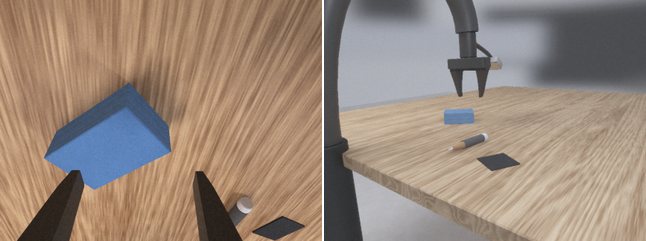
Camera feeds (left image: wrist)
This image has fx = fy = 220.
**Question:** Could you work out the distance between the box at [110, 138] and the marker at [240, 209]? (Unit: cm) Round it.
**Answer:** 21 cm.

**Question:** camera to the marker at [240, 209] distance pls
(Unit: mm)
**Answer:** 290 mm.

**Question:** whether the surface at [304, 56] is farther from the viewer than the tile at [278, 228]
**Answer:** No.

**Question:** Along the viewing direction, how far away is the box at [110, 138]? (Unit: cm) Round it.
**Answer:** 17 cm.

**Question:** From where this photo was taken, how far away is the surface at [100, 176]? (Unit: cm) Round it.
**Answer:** 20 cm.

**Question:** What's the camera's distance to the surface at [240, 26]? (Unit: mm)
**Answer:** 159 mm.

